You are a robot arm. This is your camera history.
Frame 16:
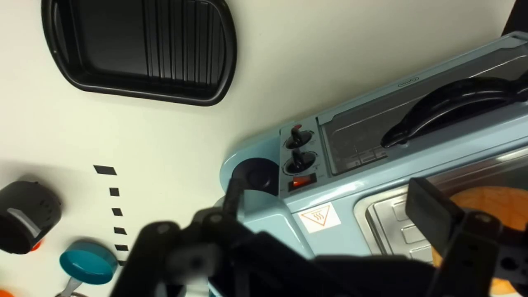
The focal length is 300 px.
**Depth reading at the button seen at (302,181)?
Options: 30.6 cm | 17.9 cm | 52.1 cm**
30.6 cm

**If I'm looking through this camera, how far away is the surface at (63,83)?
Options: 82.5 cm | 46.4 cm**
46.4 cm

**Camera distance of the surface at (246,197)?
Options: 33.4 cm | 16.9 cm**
33.4 cm

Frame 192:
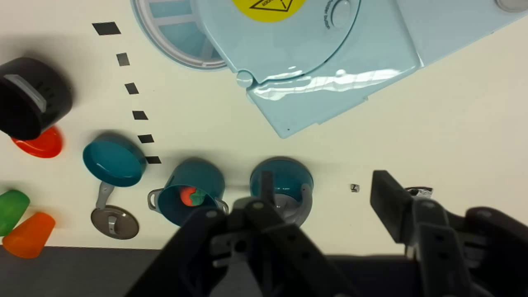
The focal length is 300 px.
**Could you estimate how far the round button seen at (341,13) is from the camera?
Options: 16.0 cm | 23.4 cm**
23.4 cm

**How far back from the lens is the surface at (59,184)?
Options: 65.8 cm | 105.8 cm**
65.8 cm

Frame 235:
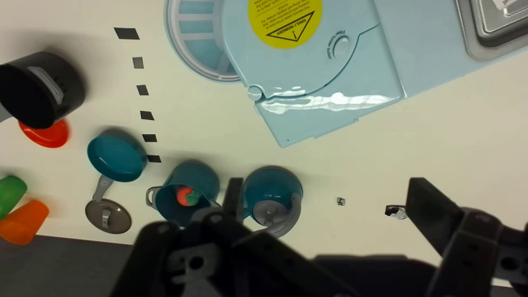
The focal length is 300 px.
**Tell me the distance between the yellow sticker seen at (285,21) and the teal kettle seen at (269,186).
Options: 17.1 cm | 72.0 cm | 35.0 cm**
35.0 cm

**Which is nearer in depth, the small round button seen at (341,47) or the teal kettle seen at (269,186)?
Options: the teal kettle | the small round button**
the small round button

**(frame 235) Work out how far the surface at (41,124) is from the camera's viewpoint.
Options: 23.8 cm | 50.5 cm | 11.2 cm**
50.5 cm

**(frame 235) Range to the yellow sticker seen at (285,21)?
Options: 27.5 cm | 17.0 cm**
27.5 cm

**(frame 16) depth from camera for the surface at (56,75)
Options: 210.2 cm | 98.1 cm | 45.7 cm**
45.7 cm

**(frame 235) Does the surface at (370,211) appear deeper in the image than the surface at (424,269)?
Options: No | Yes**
Yes

